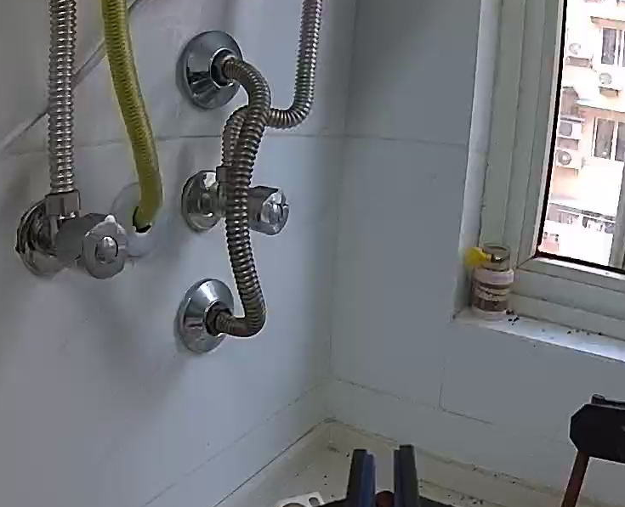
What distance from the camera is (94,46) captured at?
11.50 inches

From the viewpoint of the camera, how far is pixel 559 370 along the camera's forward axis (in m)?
0.489

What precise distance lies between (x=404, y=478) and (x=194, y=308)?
341 mm

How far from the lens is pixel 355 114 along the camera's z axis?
573 mm

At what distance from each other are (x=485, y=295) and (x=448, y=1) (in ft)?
1.060

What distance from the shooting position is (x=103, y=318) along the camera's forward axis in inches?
13.91

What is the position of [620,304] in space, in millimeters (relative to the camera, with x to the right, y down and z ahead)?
(338, 47, 504)

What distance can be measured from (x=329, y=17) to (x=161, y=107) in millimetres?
240

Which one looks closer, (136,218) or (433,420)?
(136,218)

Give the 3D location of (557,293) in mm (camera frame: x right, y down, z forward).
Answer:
(276, 40, 545)

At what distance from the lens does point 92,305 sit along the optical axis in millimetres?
344

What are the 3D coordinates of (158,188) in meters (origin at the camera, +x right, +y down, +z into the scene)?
(-0.103, -0.046, 0.340)

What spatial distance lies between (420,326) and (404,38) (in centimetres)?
32.1

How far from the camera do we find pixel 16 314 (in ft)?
0.960

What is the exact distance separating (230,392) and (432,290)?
240mm

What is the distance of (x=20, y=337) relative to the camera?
0.971 feet

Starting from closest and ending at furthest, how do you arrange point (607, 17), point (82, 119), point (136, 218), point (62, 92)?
point (62, 92) < point (82, 119) < point (136, 218) < point (607, 17)

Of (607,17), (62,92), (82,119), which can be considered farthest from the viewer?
(607,17)

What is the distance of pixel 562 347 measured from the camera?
19.12 inches

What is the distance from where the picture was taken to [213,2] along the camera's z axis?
0.381 metres

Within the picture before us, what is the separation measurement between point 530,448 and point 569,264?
0.712ft

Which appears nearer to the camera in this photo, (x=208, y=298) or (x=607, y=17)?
(x=208, y=298)
